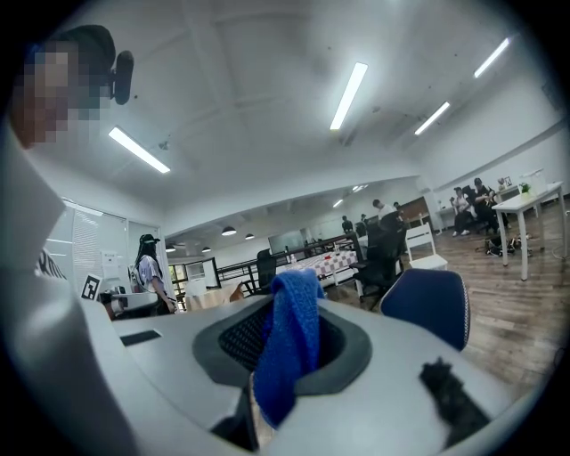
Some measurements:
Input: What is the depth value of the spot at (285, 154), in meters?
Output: roughly 3.206 meters
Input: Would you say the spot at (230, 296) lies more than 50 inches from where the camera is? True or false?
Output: true
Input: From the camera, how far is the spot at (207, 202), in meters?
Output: roughly 2.910 meters
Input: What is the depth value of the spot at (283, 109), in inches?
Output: roughly 85.5 inches
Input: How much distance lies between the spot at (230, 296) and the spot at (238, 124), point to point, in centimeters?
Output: roughly 324.4 centimeters
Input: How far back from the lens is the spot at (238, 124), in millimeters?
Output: roughly 2264 millimeters
